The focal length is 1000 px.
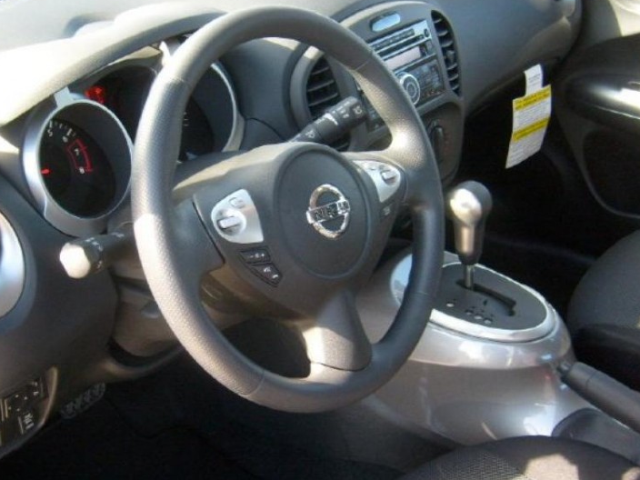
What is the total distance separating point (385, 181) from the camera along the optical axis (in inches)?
48.6

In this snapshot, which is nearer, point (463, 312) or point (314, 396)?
point (314, 396)

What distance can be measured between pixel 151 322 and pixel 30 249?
0.20 meters

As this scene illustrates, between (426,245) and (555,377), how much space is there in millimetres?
347

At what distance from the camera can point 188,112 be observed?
142 centimetres

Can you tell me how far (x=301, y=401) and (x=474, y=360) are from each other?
0.46 meters

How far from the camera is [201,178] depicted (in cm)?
112

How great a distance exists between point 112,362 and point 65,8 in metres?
0.50

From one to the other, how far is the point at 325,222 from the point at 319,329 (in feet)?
0.40

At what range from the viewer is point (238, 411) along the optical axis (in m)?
1.84

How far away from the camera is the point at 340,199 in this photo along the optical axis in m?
1.16

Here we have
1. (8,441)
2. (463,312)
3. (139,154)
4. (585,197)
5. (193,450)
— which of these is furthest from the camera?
(585,197)

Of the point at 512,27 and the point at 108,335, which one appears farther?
the point at 512,27

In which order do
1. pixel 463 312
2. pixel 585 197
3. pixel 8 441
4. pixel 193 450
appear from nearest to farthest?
pixel 8 441 → pixel 463 312 → pixel 193 450 → pixel 585 197

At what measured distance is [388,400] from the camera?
5.15ft

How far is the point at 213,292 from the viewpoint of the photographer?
3.67ft

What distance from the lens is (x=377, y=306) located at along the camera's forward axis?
1.53 meters

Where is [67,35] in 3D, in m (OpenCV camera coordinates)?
(-0.34, -0.28, 1.35)

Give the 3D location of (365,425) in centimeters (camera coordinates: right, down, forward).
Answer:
(7, 30, 163)

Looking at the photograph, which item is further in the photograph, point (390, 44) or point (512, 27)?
point (512, 27)

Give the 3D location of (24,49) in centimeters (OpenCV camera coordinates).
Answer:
(-36, -23, 119)

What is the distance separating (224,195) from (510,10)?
1149mm

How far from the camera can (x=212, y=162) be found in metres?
1.18
